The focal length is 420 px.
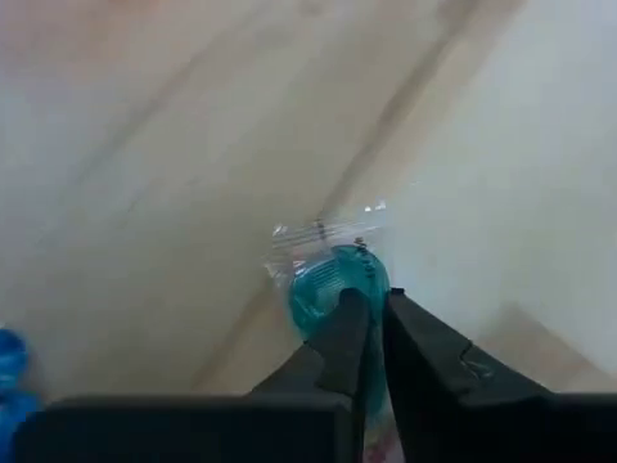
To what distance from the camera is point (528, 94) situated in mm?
130

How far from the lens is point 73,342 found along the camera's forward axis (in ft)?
0.365

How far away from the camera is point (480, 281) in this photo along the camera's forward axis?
0.118 meters

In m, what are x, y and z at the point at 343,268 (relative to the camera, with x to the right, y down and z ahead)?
(0.010, 0.010, 0.114)

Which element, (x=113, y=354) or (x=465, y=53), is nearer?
(x=113, y=354)

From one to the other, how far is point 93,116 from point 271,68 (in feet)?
0.175

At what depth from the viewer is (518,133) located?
0.127m

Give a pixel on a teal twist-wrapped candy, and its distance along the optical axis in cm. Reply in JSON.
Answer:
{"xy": [333, 286], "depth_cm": 11.2}

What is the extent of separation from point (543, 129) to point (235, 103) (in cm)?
9.7

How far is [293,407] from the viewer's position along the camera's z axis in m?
0.035

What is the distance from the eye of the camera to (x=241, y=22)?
131mm

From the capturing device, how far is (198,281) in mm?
115

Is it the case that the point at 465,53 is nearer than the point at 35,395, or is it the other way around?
the point at 35,395

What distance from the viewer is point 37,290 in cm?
11.3

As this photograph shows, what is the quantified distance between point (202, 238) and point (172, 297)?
1.8 centimetres

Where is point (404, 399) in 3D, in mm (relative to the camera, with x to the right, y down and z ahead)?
(19, 33, 80)
